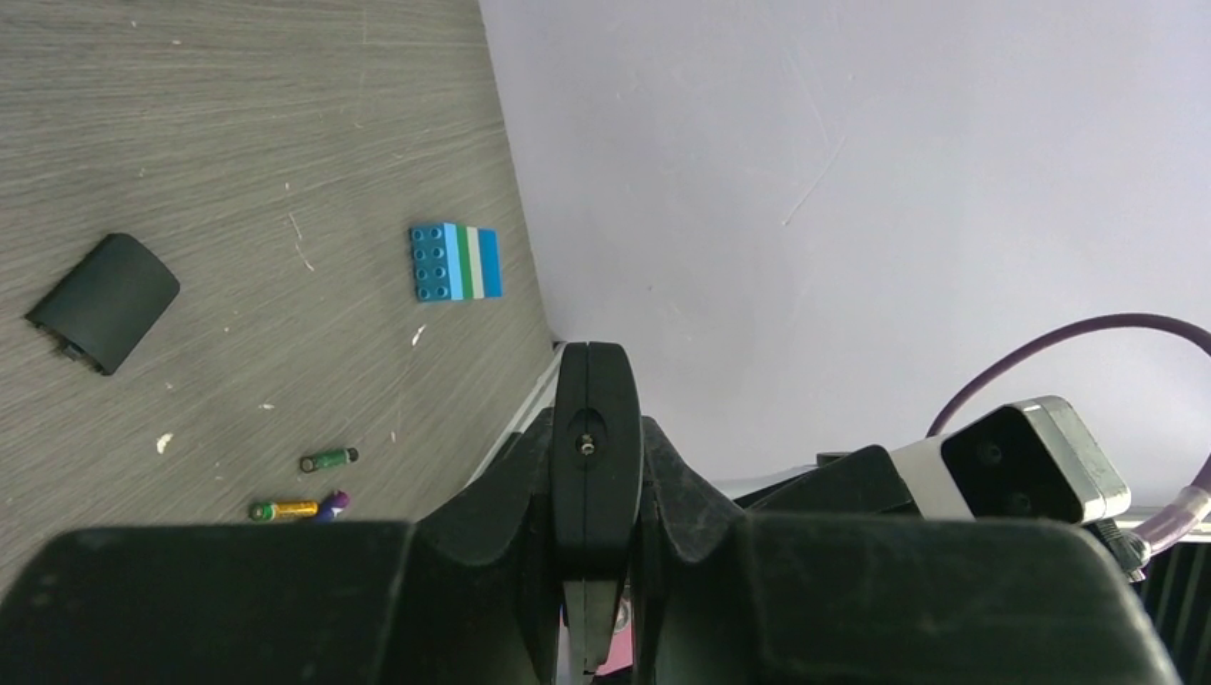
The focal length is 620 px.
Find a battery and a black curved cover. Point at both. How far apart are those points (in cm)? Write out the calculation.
Battery: pixel (334, 457), depth ~ 39.8 cm
Black curved cover: pixel (103, 307), depth ~ 26.7 cm
Offset across the image ~ 10.0 cm
Depth offset = 39.8 - 26.7 = 13.1 cm
Distance = sqrt(offset across the image**2 + depth offset**2) = sqrt(10.0**2 + 13.1**2) = 16.5 cm
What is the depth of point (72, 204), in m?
0.263
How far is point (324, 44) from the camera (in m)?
0.425
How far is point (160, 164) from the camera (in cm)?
30.2
